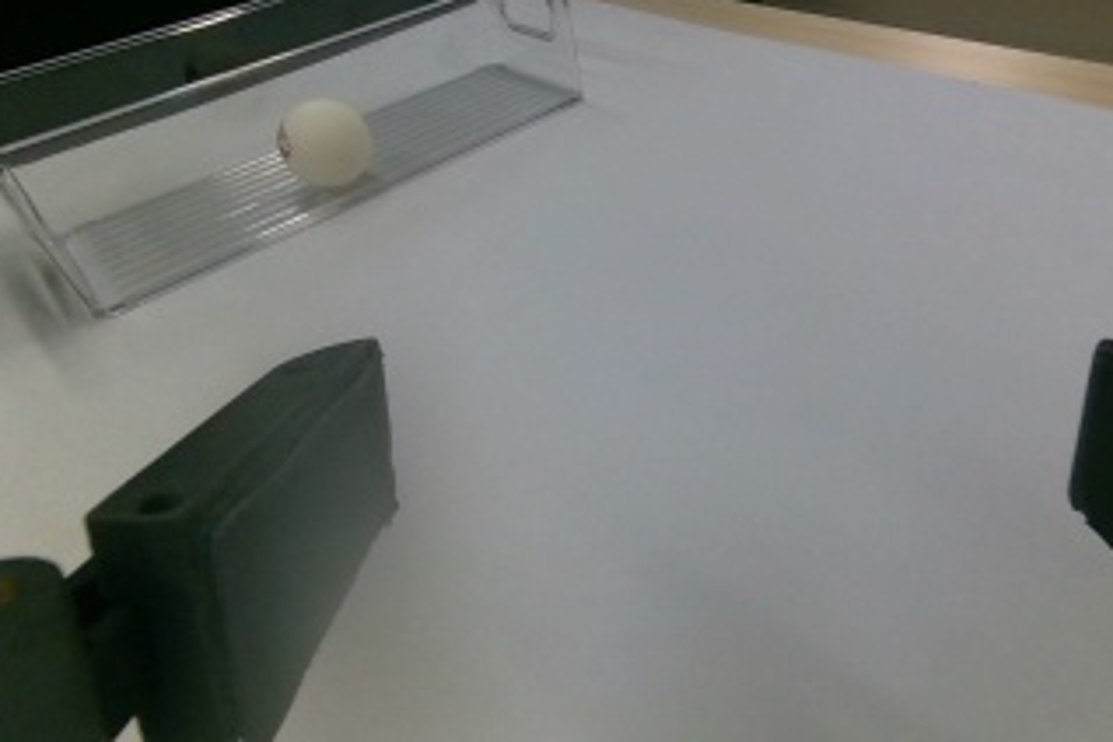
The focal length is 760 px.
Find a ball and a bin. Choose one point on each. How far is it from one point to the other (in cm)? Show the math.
Ball: pixel (327, 141), depth ≈ 32.7 cm
Bin: pixel (271, 96), depth ≈ 30.4 cm
Gap in the image plane ≈ 1.8 cm
Depth gap = 32.7 − 30.4 = 2.3 cm
Distance = √(gap in the image plane² + depth gap²) = √(1.8² + 2.3²) = 2.9 cm
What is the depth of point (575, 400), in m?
0.235
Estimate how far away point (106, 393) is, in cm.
26.4
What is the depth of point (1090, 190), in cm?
29.2
